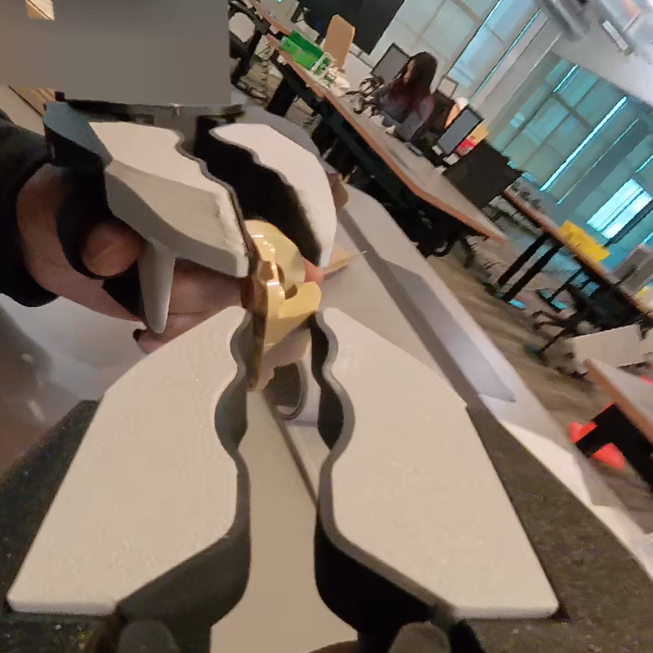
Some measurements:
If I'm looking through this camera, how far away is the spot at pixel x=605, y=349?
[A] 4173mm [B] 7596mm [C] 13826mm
A

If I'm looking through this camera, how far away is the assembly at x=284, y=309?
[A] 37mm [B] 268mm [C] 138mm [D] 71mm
C

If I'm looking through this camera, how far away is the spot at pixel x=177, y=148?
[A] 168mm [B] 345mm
A

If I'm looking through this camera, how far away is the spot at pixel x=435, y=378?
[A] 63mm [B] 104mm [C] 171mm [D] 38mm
B

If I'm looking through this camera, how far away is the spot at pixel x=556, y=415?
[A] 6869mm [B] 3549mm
B

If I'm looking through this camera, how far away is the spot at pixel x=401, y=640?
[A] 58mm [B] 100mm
A

